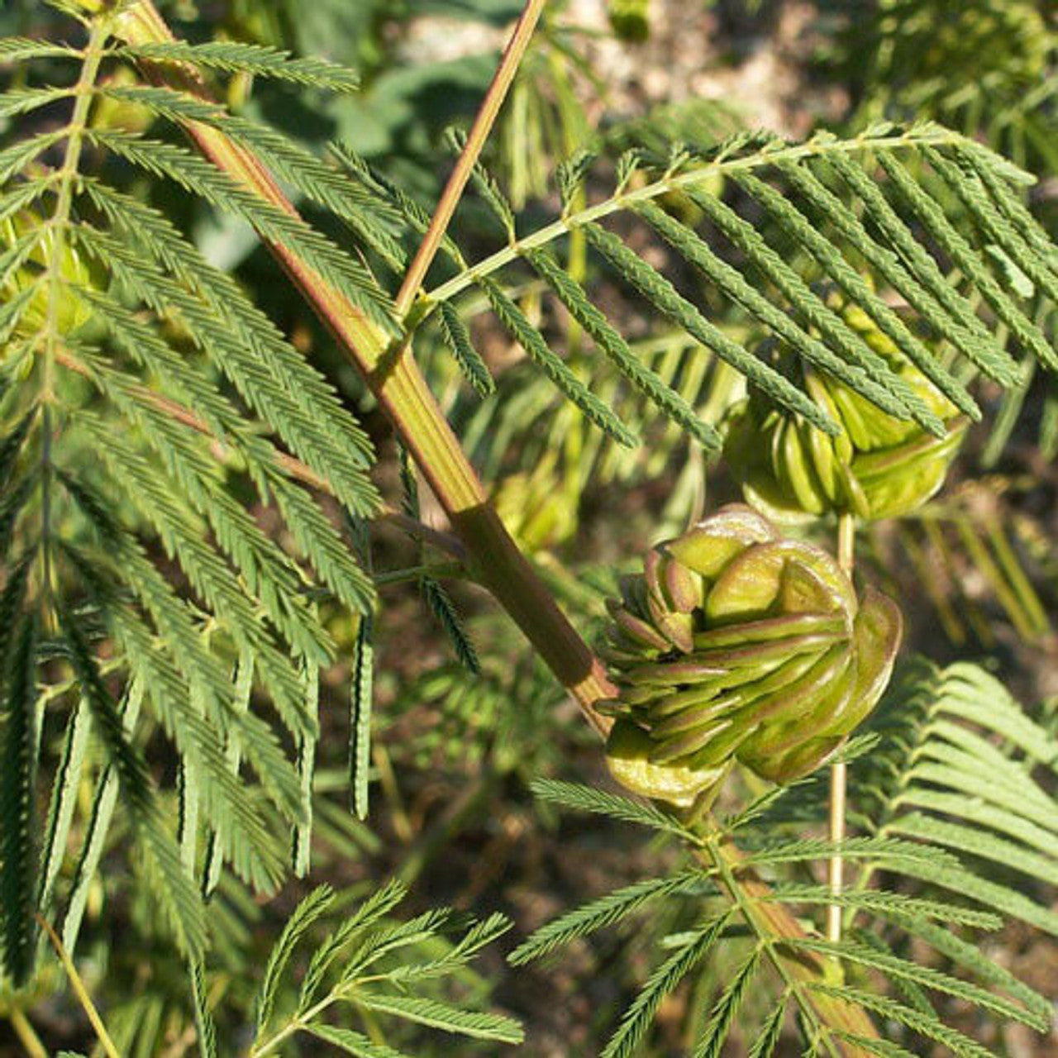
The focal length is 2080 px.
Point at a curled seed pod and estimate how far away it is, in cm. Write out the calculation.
Position in the image: (740, 657)
Edges: (608, 741), (871, 589)
Apparent size = sqrt((871 - 608)**2 + (741 - 589)**2) = 304 px
Real size ~ 2.8 cm
Distance from the camera = focal length * real size / apparent size = 2080 * 2.8 / 304 = 19.2 cm
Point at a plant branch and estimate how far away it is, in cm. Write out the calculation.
Position in the image: (445, 474)
Edges: (126, 15), (860, 1051)
Apparent size = sqrt((860 - 126)**2 + (1051 - 15)**2) = 1270 px
Real size ~ 11.8 cm
Distance from the camera = focal length * real size / apparent size = 2080 * 11.8 / 1270 = 19.3 cm
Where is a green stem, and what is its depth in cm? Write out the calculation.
Position in the image: (59, 290)
Edges: (45, 620), (101, 19)
Apparent size = sqrt((101 - 45)**2 + (620 - 19)**2) = 604 px
Real size ~ 4.9 cm
Distance from the camera = focal length * real size / apparent size = 2080 * 4.9 / 604 = 16.9 cm
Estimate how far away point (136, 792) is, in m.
0.16
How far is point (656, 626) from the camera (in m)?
0.19
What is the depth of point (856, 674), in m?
0.19
